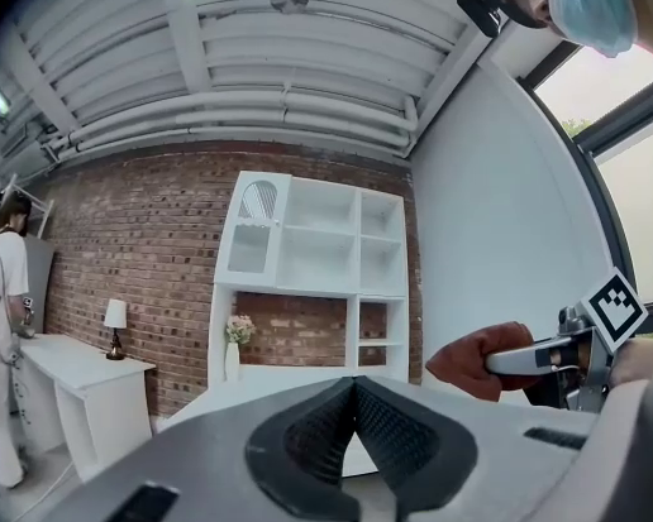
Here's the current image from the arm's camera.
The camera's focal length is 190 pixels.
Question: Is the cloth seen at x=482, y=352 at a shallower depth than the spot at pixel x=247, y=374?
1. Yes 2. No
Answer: 1

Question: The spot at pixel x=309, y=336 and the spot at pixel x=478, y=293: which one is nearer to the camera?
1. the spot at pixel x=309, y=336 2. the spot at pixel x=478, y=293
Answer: 2

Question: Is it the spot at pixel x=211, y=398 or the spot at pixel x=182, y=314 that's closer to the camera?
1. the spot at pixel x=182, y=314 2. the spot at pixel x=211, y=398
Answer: 2

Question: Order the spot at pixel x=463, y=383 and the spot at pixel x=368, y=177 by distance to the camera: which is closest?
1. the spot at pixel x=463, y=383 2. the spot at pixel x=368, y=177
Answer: 1

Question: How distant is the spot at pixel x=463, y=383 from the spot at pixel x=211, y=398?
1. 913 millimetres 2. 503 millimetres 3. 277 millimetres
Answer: 1

